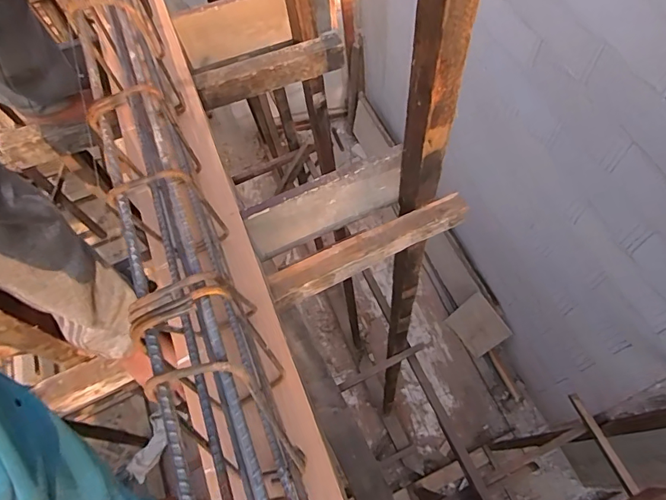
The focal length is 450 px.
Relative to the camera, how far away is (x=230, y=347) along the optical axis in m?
0.65

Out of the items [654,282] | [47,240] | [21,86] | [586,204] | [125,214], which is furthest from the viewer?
[586,204]

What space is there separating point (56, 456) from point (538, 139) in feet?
7.46

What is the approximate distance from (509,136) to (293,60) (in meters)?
1.60

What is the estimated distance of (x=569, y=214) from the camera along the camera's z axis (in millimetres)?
2147

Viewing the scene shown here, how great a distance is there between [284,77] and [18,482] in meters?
1.01

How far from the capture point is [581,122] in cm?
184.1

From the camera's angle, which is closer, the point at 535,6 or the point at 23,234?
the point at 23,234

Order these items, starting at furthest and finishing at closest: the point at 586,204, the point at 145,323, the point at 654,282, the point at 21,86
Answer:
the point at 586,204, the point at 654,282, the point at 21,86, the point at 145,323

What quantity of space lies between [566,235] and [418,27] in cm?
199.0

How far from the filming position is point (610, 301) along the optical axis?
6.858ft

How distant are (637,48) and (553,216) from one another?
0.97 meters

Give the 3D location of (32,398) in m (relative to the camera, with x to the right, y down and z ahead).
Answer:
(-0.211, 0.105, 0.334)

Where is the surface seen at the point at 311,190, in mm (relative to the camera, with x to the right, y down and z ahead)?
(-36, -105, 787)

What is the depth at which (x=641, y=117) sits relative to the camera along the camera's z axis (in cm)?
152.6

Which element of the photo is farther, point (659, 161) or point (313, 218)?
point (659, 161)

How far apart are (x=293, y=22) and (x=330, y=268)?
0.68 meters

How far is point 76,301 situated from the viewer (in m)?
0.60

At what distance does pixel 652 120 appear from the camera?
149.4 centimetres

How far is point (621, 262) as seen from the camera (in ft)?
6.38

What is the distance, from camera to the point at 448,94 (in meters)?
0.63

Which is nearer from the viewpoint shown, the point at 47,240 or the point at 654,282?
the point at 47,240

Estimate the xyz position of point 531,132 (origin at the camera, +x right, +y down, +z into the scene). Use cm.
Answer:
(99.4, -58.6, 215.5)
